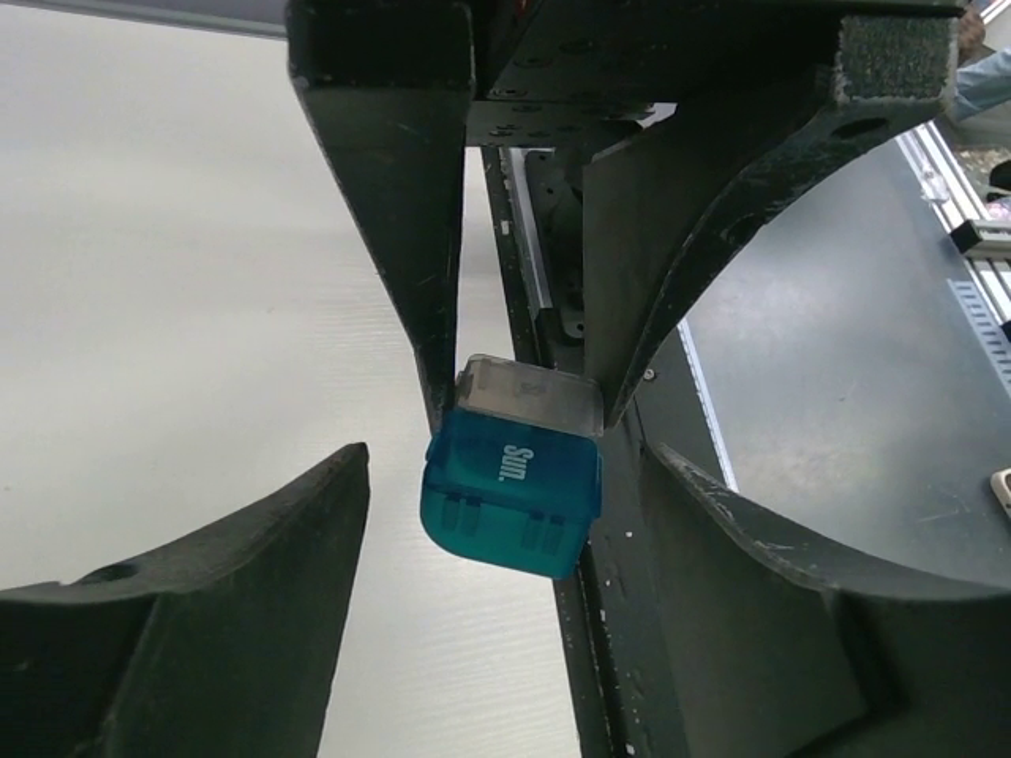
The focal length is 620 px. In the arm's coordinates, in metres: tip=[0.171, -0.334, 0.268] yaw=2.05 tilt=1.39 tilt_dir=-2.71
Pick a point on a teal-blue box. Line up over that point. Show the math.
Teal-blue box: at (511, 490)
Where the gripper would land: (503, 457)
Offset right in the picture ≈ -0.001 m
Offset up in the picture ≈ -0.012 m
Picture right, in the arm's axes = (cos(yaw), sin(yaw)) = (cos(2.05), sin(2.05)) = (-0.461, 0.887)
Picture up, in the arm's axes = (-sin(yaw), cos(yaw)) = (-0.887, -0.461)
Move = offset right · picture right + offset up · picture up = -0.001 · (-0.461, 0.887) + (-0.012) · (-0.887, -0.461) = (0.011, 0.005) m
New position = tip + move = (0.171, -0.334) + (0.011, 0.005) = (0.182, -0.329) m
Length of the move = √(0.011² + 0.005²) = 0.012 m
Lined up before the move (within 0.02 m)? 0.012 < 0.02, so yes
